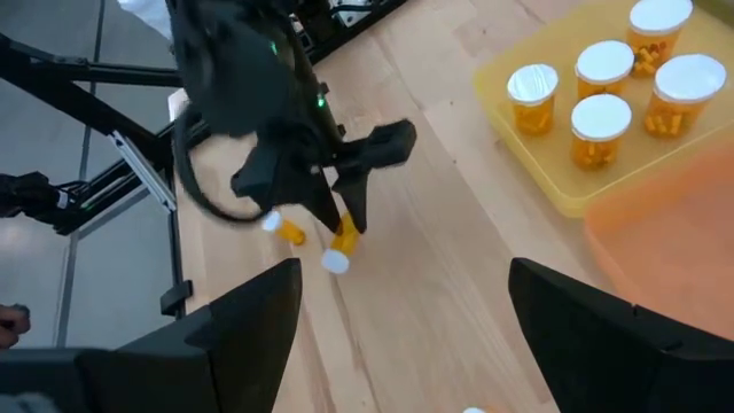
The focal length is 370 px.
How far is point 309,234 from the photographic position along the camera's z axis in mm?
482

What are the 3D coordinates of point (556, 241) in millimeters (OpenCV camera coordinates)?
(182, 32, 356)

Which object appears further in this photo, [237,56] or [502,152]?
[502,152]

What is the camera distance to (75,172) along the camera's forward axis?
2491 millimetres

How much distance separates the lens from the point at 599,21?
39.1cm

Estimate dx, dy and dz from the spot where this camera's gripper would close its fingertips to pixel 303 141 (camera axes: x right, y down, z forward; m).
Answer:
(-0.061, -0.071, 0.180)

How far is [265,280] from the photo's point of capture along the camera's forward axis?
88mm

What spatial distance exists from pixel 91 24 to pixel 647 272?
14.757ft

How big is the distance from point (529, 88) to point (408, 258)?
0.21 metres

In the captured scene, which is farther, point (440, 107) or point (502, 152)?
point (440, 107)

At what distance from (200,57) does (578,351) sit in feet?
0.76

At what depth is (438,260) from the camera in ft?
1.30

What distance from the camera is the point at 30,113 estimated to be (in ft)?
10.38

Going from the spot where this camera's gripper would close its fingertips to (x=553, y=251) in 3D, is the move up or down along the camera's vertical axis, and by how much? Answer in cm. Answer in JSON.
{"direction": "down", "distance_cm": 2.3}

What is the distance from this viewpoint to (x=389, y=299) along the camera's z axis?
402mm

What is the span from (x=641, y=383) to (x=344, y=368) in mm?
367

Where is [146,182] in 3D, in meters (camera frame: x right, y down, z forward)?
(-0.368, -0.042, 0.608)

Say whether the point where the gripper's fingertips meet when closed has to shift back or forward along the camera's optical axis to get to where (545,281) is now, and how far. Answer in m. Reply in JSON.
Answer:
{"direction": "back", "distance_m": 0.022}

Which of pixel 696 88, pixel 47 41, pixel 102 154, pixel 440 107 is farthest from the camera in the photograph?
pixel 47 41

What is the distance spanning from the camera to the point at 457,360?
350 millimetres

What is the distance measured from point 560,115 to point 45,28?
5336 millimetres

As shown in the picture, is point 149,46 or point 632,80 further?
point 149,46

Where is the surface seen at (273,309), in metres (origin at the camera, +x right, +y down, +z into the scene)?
(-0.021, 0.022, 0.082)

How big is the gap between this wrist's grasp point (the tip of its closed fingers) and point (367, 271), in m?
0.32

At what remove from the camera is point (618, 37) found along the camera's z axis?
1.365 ft

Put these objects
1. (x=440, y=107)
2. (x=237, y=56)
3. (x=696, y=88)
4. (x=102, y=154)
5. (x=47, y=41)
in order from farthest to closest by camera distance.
(x=47, y=41), (x=102, y=154), (x=440, y=107), (x=696, y=88), (x=237, y=56)
